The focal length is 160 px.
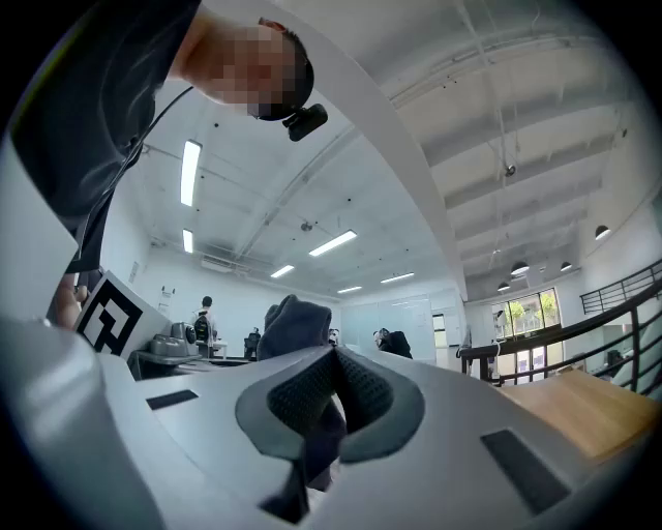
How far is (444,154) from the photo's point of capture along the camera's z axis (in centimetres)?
174.6

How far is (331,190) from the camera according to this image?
2.664 meters

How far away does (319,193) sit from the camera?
2.701 meters

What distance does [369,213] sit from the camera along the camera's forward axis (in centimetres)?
321.3

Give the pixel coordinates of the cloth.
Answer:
(292, 324)

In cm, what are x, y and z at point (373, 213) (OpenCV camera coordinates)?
(90.5, -115.6, 321.2)

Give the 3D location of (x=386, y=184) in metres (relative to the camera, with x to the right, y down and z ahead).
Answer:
(0.957, -1.454, 2.486)

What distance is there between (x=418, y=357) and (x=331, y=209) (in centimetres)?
518.9

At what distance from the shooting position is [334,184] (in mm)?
2523

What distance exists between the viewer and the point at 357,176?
7.737 ft

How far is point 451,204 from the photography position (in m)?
2.686

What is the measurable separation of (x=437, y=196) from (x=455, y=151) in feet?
5.407

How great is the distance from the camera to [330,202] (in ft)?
9.587
